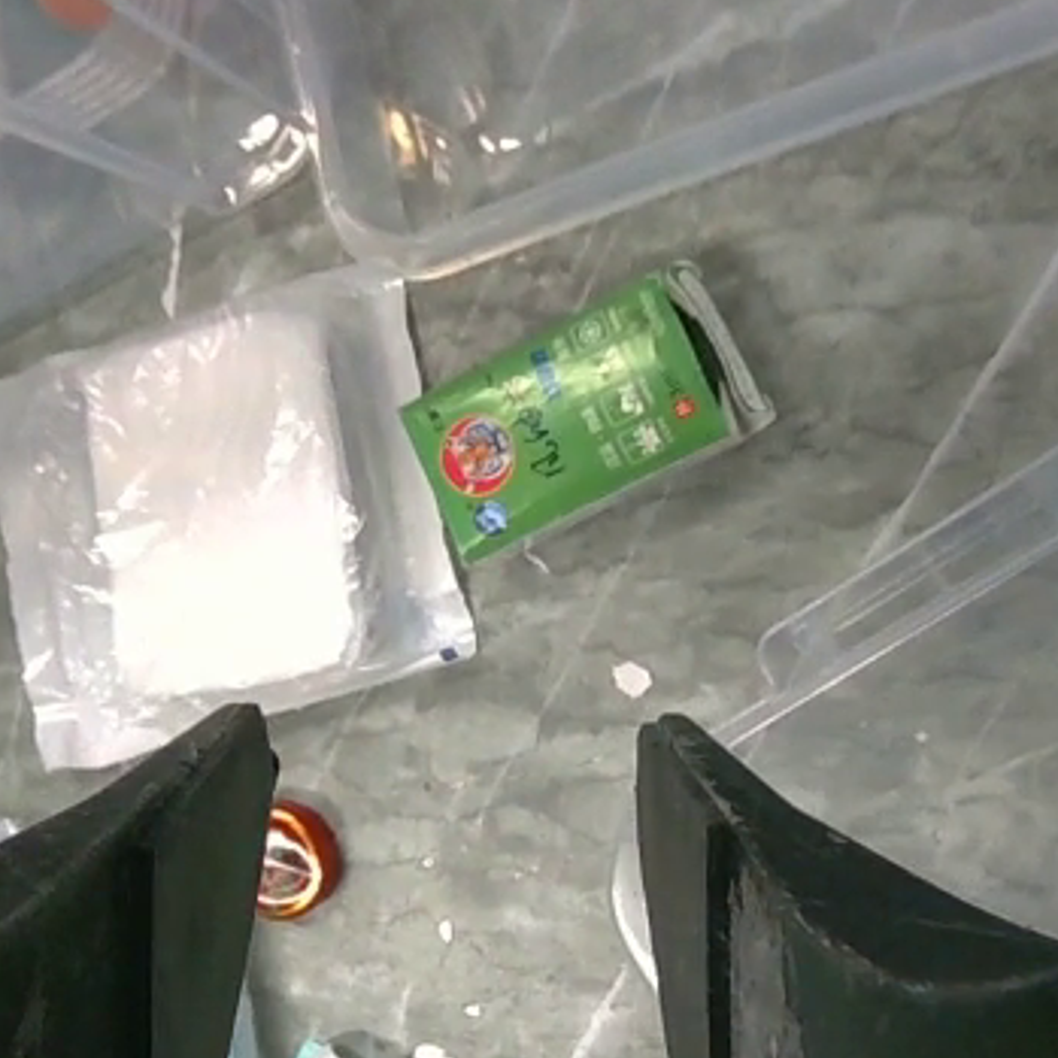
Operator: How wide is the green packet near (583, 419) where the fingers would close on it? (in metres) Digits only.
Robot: 0.033
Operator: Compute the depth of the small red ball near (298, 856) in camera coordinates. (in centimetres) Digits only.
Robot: 25.9
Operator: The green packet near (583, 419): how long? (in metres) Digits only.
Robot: 0.063
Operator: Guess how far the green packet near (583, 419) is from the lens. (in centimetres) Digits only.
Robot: 21.7
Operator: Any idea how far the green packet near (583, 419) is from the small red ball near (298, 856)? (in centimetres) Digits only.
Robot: 11.4
